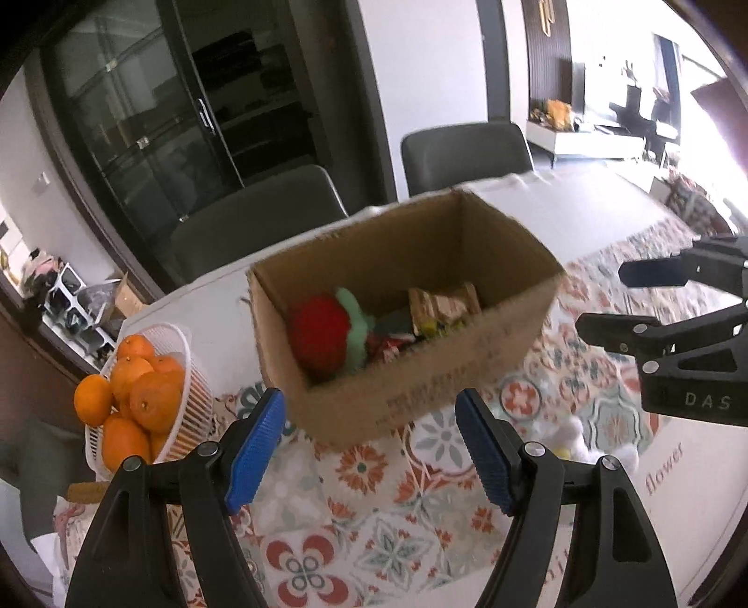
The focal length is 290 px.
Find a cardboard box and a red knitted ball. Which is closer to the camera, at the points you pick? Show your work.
Cardboard box: at (448, 239), depth ≈ 31.6 cm
Red knitted ball: at (318, 323), depth ≈ 27.3 cm
Depths: 27.3 < 31.6
Closer: red knitted ball
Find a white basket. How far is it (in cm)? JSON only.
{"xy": [190, 429], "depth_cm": 27.8}
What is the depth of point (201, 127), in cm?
93.2
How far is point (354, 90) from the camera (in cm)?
113.3
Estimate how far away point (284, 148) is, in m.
2.630
